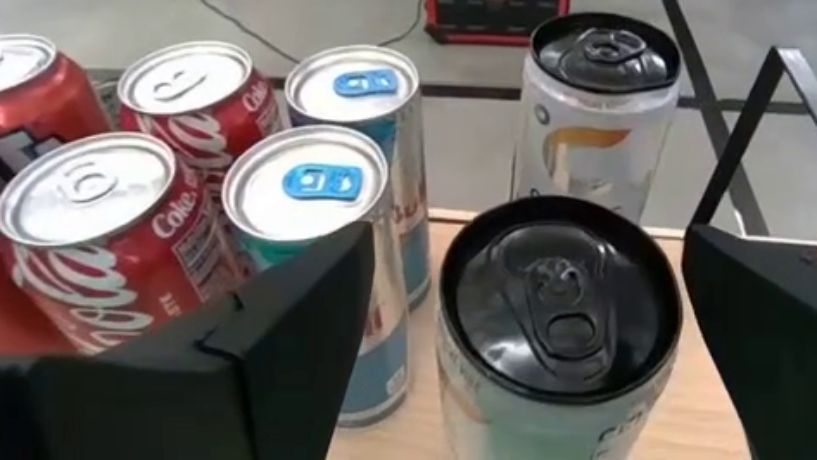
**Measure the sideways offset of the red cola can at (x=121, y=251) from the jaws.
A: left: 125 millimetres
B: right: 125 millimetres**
A: left: 125 millimetres

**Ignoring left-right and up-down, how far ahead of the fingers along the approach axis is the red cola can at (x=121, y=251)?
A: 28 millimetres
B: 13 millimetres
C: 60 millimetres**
C: 60 millimetres

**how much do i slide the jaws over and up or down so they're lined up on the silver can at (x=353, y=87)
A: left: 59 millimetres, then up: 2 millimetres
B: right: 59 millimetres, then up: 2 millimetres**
A: left: 59 millimetres, then up: 2 millimetres

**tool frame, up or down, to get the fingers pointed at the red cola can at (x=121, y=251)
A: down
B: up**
A: down

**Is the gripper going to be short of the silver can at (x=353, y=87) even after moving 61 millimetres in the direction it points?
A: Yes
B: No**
A: Yes

